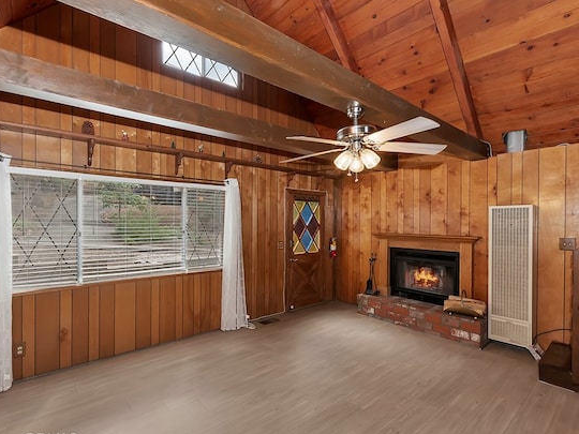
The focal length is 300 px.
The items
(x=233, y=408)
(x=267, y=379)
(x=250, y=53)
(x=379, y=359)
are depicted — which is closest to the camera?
(x=250, y=53)

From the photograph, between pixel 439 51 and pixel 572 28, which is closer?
pixel 572 28

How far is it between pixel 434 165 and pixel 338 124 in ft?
5.43

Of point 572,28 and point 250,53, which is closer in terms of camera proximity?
point 250,53

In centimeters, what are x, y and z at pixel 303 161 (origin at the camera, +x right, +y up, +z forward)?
(23, 97, 527)

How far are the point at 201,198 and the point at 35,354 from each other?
7.95ft

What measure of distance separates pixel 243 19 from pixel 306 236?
13.7 ft

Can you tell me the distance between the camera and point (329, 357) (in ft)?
11.3

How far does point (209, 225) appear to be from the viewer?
4.17 meters

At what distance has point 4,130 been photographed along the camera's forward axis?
2.66 meters

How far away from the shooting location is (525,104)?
3664 millimetres

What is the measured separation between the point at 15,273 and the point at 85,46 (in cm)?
245

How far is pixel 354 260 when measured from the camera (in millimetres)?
5742

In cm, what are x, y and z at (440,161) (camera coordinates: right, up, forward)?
(226, 84, 472)

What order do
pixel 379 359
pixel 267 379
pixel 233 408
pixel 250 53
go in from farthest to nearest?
pixel 379 359, pixel 267 379, pixel 233 408, pixel 250 53

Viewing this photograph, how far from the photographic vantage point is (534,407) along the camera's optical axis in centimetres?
262

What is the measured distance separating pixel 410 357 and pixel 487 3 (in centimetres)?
374

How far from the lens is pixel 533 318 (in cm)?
375

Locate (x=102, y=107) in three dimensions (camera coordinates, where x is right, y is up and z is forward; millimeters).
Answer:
(-1566, 911, 2410)

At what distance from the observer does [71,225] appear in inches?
120

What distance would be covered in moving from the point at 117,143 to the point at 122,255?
4.23ft

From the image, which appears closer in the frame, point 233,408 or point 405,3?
point 233,408

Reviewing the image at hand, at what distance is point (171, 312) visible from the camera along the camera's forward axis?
377 centimetres
